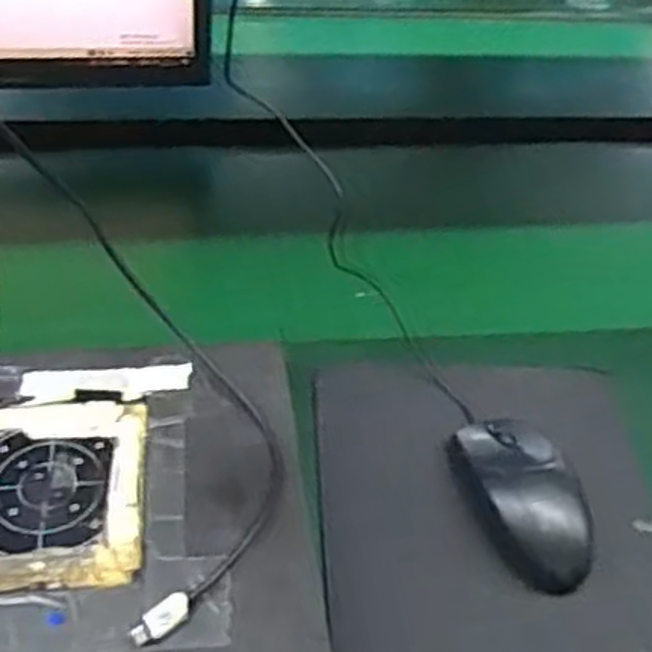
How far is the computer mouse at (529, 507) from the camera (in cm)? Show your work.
Opposite edges: (472, 421), (576, 589)
Actual span ≈ 11.9 cm
Apparent span = √((576 − 472)² + (589 − 421)²) = 198 px
Focal length ≈ 900 px
Depth = focal length × actual span ÷ apparent span = 900 × 11.9 ÷ 198 = 54.1 cm
